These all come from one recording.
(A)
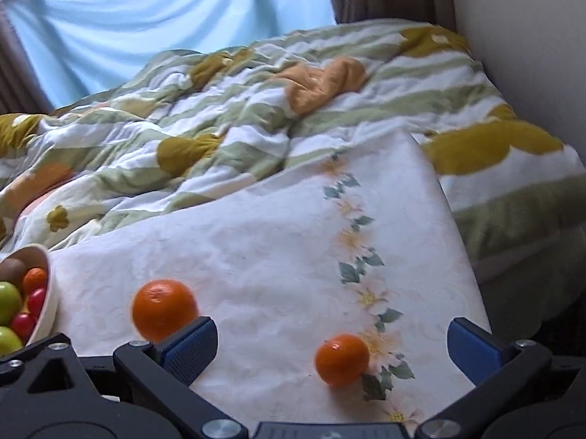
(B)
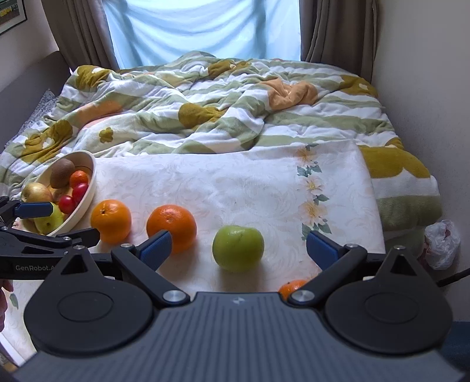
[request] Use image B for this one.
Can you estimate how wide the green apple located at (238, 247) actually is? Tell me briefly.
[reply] 0.05 m
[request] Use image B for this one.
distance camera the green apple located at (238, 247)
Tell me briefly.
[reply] It's 0.20 m away.
